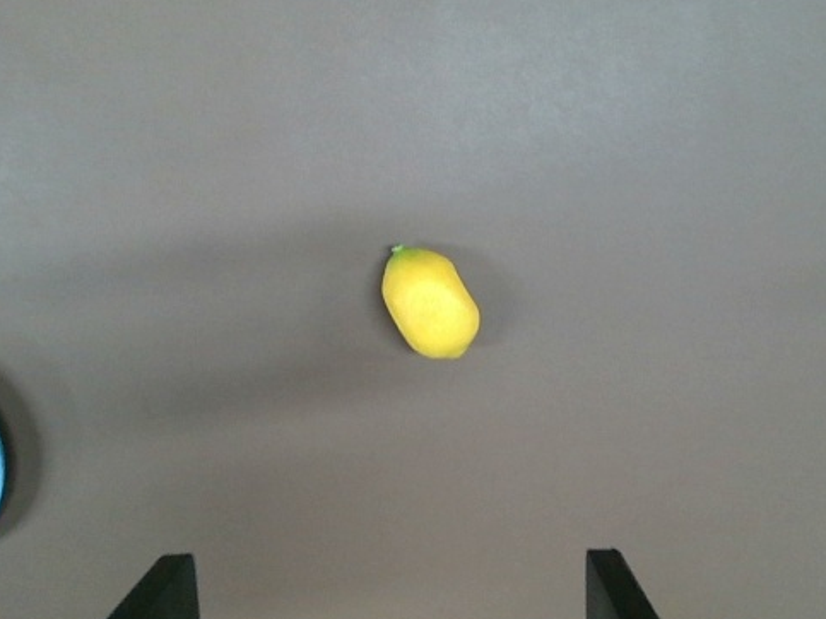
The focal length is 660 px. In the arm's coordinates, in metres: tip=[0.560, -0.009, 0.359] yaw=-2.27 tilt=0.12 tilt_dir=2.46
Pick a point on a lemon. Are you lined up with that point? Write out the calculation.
Lemon: at (430, 306)
Spot straight below the gripper: (415, 301)
Error right in the image: about 0.010 m
Error up in the image: about -0.004 m
Image right, in the arm's axes = (cos(yaw), sin(yaw)) = (cos(-2.27), sin(-2.27)) = (-0.644, -0.765)
Image up, in the arm's axes = (-sin(yaw), cos(yaw)) = (0.765, -0.644)
Move = error right * image right + error up * image up = 0.010 * (-0.644, -0.765) + (-0.004) * (0.765, -0.644) = (-0.010, -0.005) m
New position = tip + move = (0.560, -0.009) + (-0.010, -0.005) = (0.550, -0.014) m
Length of the move = sqrt((-0.010)^2 + (-0.005)^2) = 0.011 m
Lined up (within 0.02 m)? 0.011 < 0.02, so yes
